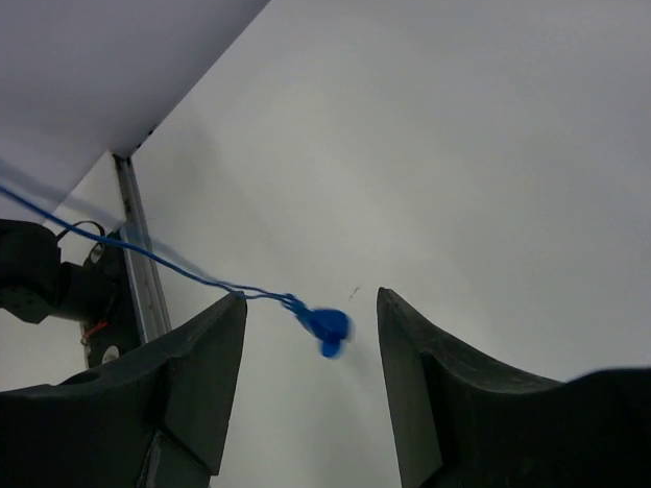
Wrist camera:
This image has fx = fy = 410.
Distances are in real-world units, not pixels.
Checking: how far is pixel (561, 152) from pixel (193, 42)?
55.3 cm.
What's the as-the-crow-flies distance from pixel (440, 422) to pixel (453, 162)?
26.4 cm.
Seen from the camera, which is farther off, pixel (561, 152) or pixel (281, 188)?
Pixel (281, 188).
depth from camera for pixel (440, 422)
6.7 cm.
Which sits closer to the camera, pixel (453, 162) or pixel (383, 18), in this frame?
Pixel (453, 162).
Between pixel (633, 133) and pixel (281, 188), how far is it?
27.5 cm.
Is pixel (193, 42) further away from the camera than pixel (633, 133)?
Yep.
